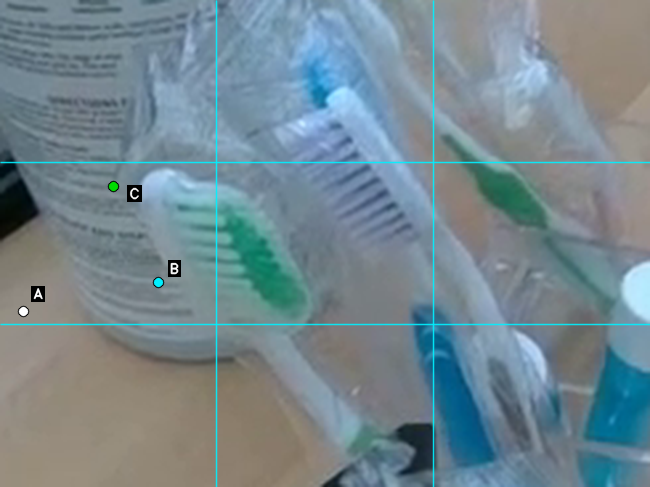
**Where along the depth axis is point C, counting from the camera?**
about 25.5 cm

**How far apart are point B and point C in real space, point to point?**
about 4.2 cm

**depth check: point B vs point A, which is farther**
point A

